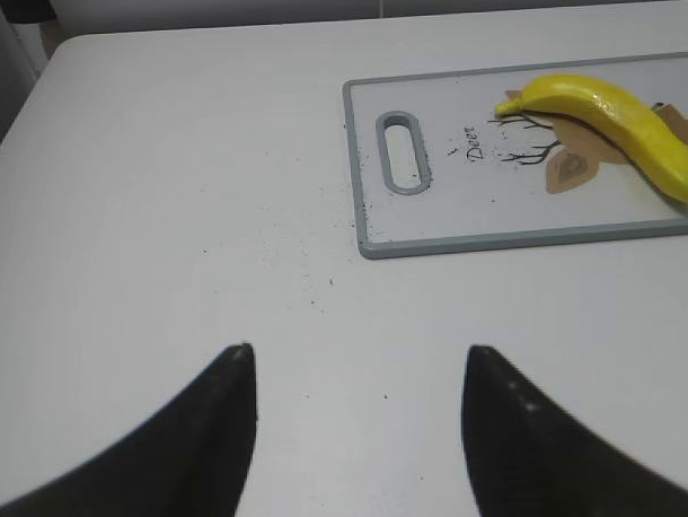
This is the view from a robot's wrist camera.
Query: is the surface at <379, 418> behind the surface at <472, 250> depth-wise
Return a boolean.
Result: false
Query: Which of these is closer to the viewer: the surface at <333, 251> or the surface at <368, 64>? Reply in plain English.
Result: The surface at <333, 251> is closer to the camera.
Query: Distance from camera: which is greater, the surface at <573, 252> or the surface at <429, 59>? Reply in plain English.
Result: The surface at <429, 59>, by depth.
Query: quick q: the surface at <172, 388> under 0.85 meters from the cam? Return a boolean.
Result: true
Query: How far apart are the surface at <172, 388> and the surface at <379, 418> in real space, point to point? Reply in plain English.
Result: The distance is about 0.136 meters.
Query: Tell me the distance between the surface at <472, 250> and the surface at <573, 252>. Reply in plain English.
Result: They're about 0.075 meters apart.
